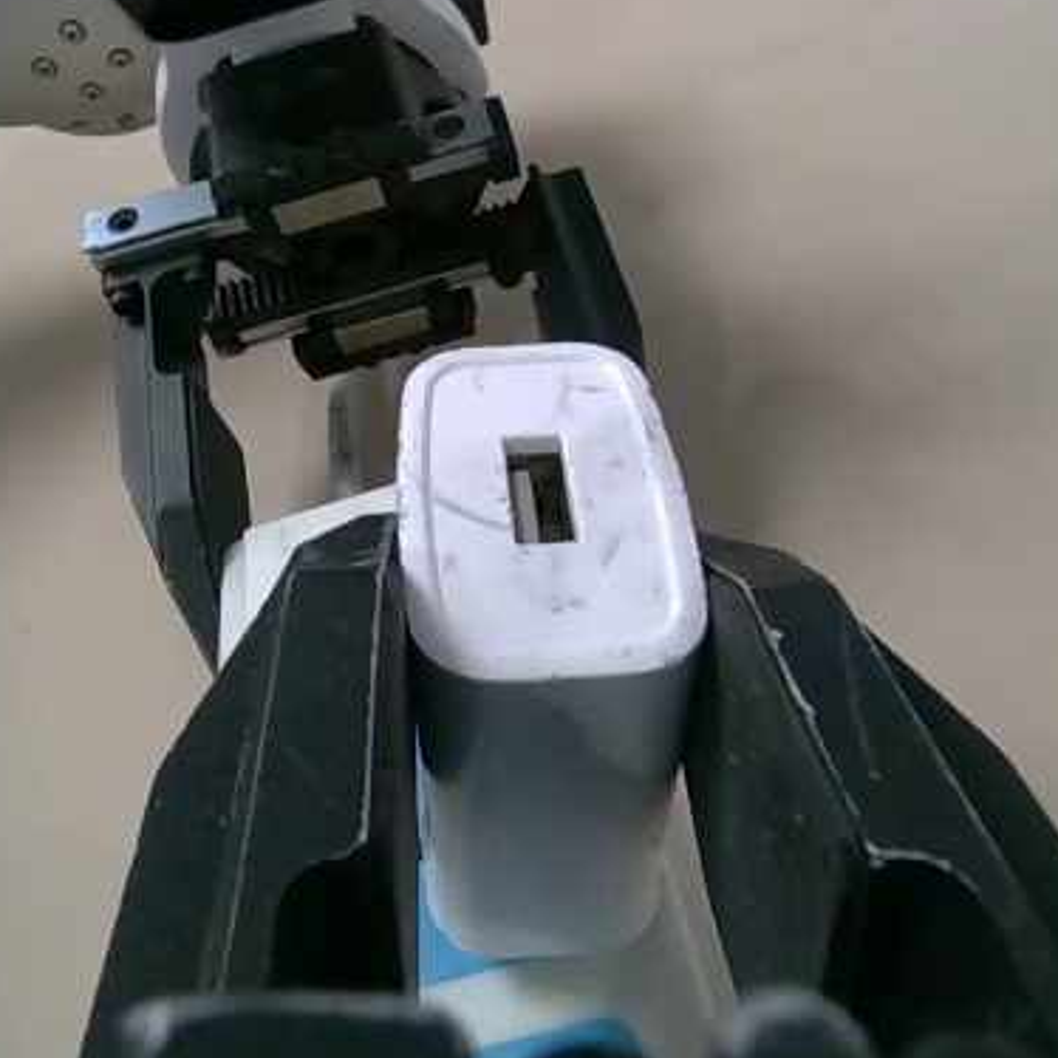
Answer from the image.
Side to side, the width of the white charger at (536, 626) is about 2.0cm.
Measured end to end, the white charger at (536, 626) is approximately 5.6cm.
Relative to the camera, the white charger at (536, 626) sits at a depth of 8.1cm.
